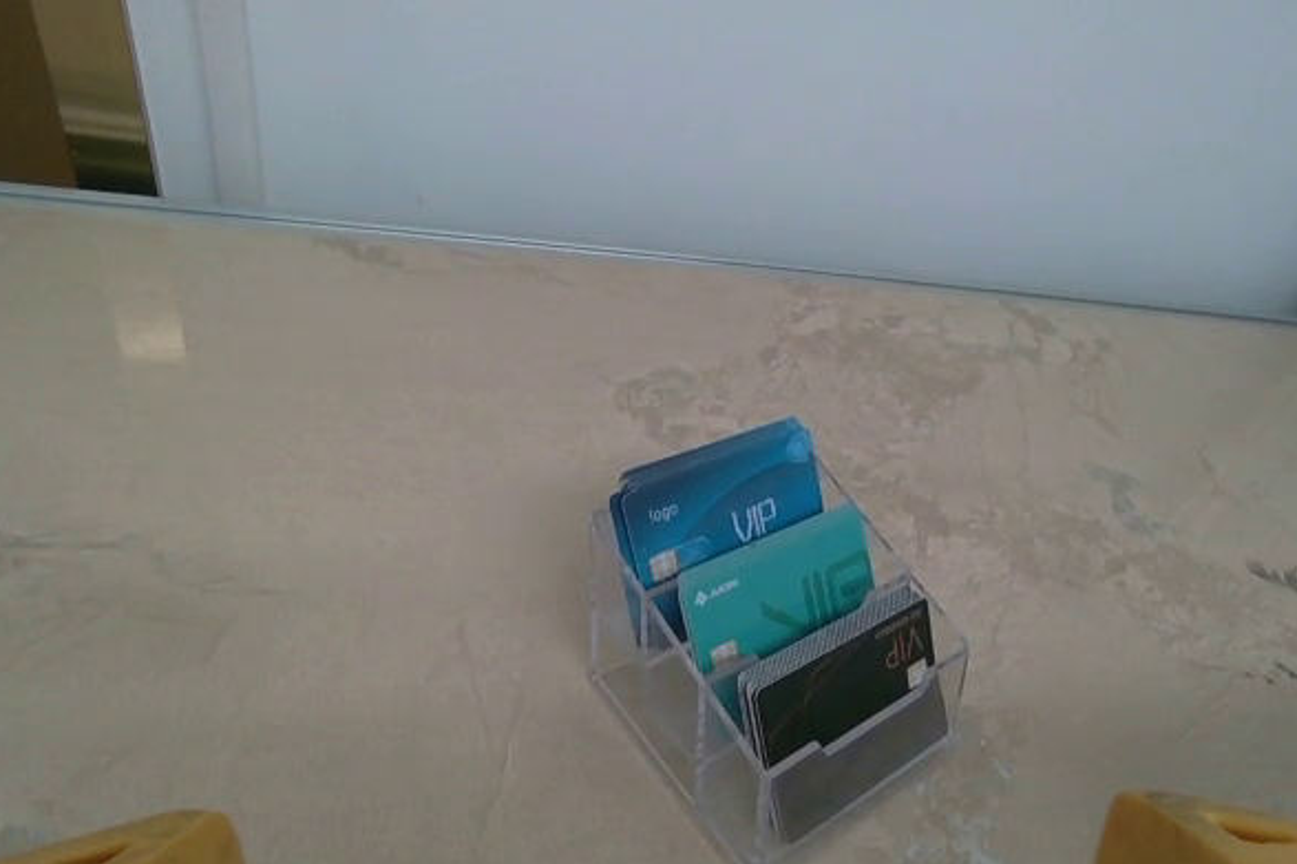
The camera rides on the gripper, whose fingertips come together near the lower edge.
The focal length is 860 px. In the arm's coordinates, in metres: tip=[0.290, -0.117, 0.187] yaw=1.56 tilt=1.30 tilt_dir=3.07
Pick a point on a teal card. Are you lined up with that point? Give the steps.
Teal card: pixel (785, 593)
Where the gripper would land if lowered straight down: below the picture
Error right in the picture ≈ 0.070 m
Error up in the picture ≈ 0.160 m
Picture right, in the arm's axes = (cos(yaw), sin(yaw)) = (cos(1.56), sin(1.56)) = (0.011, 1.000)
Picture up, in the arm's axes = (-sin(yaw), cos(yaw)) = (-1.000, 0.011)
Move = error right × picture right + error up × picture up = 0.070 × (0.011, 1.000) + 0.160 × (-1.000, 0.011) = (-0.159, 0.072) m
Goal = tip + move = (0.290, -0.117) + (-0.159, 0.072) = (0.131, -0.045) m
Distance to move = √((-0.159)² + 0.072²) = 0.175 m
Lined up (within 0.02 m)? 0.175 ≥ 0.02, so no
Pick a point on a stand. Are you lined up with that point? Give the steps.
Stand: pixel (686, 741)
Where the gripper would land if lowered straight down: below the picture
Error right in the picture ≈ 0.041 m
Error up in the picture ≈ 0.112 m
Picture right, in the arm's axes = (cos(yaw), sin(yaw)) = (cos(1.56), sin(1.56)) = (0.011, 1.000)
Picture up, in the arm's axes = (-sin(yaw), cos(yaw)) = (-1.000, 0.011)
Move = error right × picture right + error up × picture up = 0.041 × (0.011, 1.000) + 0.112 × (-1.000, 0.011) = (-0.112, 0.042) m
Goal = tip + move = (0.290, -0.117) + (-0.112, 0.042) = (0.178, -0.075) m
Distance to move = √((-0.112)² + 0.042²) = 0.120 m
Lined up (within 0.02 m)? 0.120 ≥ 0.02, so no
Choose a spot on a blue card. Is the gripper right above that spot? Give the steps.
Blue card: pixel (730, 504)
Where the gripper would land if lowered straight down: below the picture
Error right in the picture ≈ 0.048 m
Error up in the picture ≈ 0.186 m
Picture right, in the arm's axes = (cos(yaw), sin(yaw)) = (cos(1.56), sin(1.56)) = (0.011, 1.000)
Picture up, in the arm's axes = (-sin(yaw), cos(yaw)) = (-1.000, 0.011)
Move = error right × picture right + error up × picture up = 0.048 × (0.011, 1.000) + 0.186 × (-1.000, 0.011) = (-0.185, 0.050) m
Goal = tip + move = (0.290, -0.117) + (-0.185, 0.050) = (0.105, -0.067) m
Distance to move = √((-0.185)² + 0.050²) = 0.192 m
Lined up (within 0.02 m)? 0.192 ≥ 0.02, so no
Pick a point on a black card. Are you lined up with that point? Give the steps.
Black card: pixel (840, 675)
Where the gripper would land if lowered straight down: below the picture
Error right in the picture ≈ 0.089 m
Error up in the picture ≈ 0.132 m
Picture right, in the arm's axes = (cos(yaw), sin(yaw)) = (cos(1.56), sin(1.56)) = (0.011, 1.000)
Picture up, in the arm's axes = (-sin(yaw), cos(yaw)) = (-1.000, 0.011)
Move = error right × picture right + error up × picture up = 0.089 × (0.011, 1.000) + 0.132 × (-1.000, 0.011) = (-0.131, 0.090) m
Goal = tip + move = (0.290, -0.117) + (-0.131, 0.090) = (0.159, -0.027) m
Distance to move = √((-0.131)² + 0.090²) = 0.159 m
Lined up (within 0.02 m)? 0.159 ≥ 0.02, so no
